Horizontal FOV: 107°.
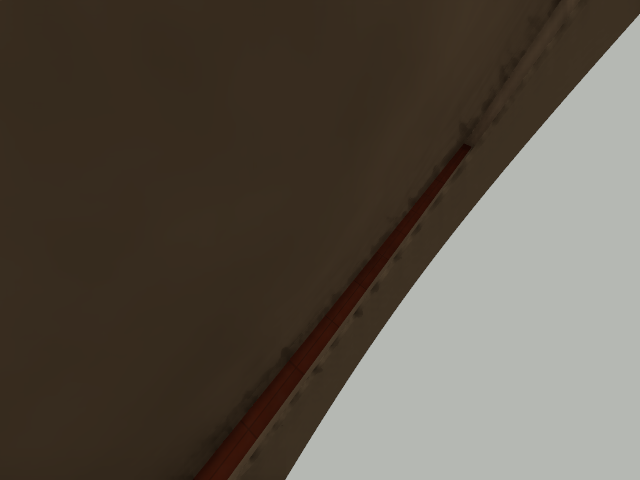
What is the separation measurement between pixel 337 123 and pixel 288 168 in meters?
0.07

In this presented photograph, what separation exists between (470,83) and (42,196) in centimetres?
97.8

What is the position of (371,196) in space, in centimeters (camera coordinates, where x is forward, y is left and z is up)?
(54.2, -11.7, 9.9)

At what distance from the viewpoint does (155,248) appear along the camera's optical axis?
14.7 cm

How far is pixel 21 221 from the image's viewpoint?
0.09 m

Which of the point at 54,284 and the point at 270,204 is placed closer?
the point at 54,284

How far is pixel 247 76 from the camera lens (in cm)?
13.0

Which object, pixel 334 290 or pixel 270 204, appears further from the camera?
pixel 334 290

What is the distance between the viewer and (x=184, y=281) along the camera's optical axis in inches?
7.39

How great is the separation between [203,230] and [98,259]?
0.06 metres

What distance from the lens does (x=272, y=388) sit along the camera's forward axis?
109.4 cm

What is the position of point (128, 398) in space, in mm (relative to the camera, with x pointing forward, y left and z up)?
(220, 177, -147)

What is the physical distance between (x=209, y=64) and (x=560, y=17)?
3.27m

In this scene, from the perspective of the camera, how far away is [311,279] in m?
0.54

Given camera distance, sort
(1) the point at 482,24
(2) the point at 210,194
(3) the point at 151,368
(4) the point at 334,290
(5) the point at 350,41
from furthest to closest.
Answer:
(4) the point at 334,290 → (1) the point at 482,24 → (3) the point at 151,368 → (5) the point at 350,41 → (2) the point at 210,194

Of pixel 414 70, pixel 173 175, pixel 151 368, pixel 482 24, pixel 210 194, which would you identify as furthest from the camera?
pixel 482 24

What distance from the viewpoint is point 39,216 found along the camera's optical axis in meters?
0.09

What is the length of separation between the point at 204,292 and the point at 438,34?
41.9cm

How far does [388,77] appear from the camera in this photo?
10.48 inches

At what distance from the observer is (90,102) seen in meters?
0.09

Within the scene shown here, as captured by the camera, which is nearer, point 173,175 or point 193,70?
point 193,70

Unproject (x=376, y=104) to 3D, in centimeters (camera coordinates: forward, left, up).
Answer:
(28.2, -6.7, 16.0)

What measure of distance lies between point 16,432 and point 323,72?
1.002 ft
